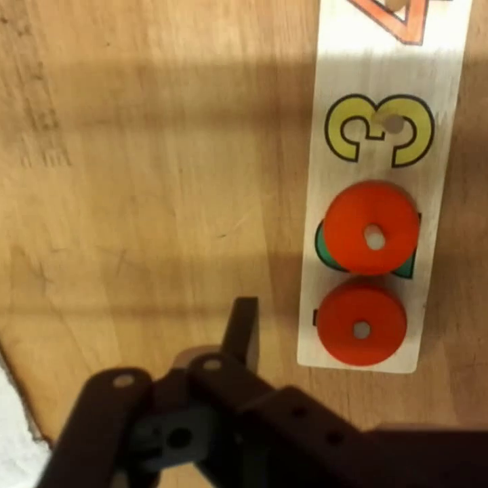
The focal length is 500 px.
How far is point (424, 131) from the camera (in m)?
0.20
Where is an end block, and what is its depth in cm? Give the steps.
Pixel: (362, 350)
Opposite edges: (325, 348), (397, 298)
Apparent span = √((397 − 325)² + (348 − 298)²) = 88 px
True span ≈ 3.7 cm
Distance from the camera = focal length × true span ÷ apparent span = 500 × 3.7 ÷ 88 = 21.0 cm
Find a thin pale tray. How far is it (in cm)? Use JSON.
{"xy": [352, 75], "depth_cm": 19.4}
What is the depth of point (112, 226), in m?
0.22
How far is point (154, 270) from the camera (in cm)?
22.2
